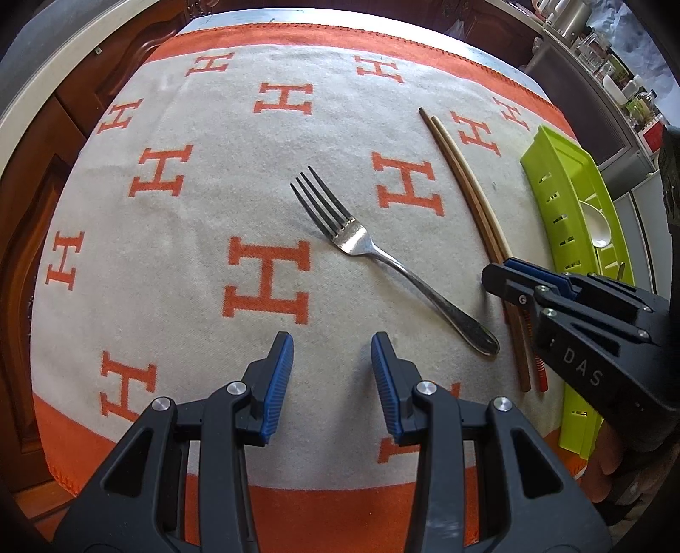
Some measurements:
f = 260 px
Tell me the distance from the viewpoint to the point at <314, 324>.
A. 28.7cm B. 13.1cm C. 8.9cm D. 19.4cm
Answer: B. 13.1cm
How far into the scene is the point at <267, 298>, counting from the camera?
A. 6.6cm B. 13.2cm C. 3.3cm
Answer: B. 13.2cm
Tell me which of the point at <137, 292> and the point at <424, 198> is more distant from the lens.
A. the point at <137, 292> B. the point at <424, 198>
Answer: B. the point at <424, 198>
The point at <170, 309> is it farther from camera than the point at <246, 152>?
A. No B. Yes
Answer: A. No
